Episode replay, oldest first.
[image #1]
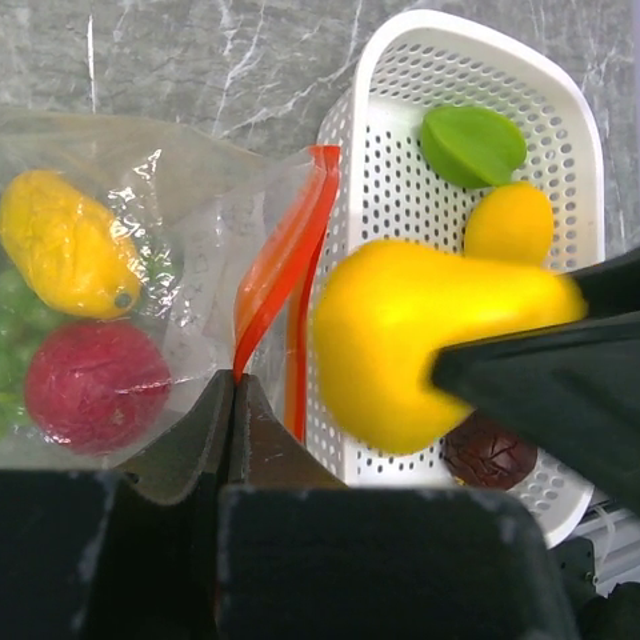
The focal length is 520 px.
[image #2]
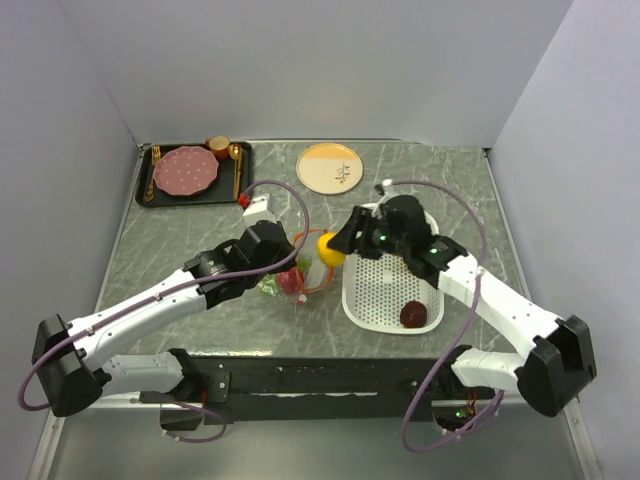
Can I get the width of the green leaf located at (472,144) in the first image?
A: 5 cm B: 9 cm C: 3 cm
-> B
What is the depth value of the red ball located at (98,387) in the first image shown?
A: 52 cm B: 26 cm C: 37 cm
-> B
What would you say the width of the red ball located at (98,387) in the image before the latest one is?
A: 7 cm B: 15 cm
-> A
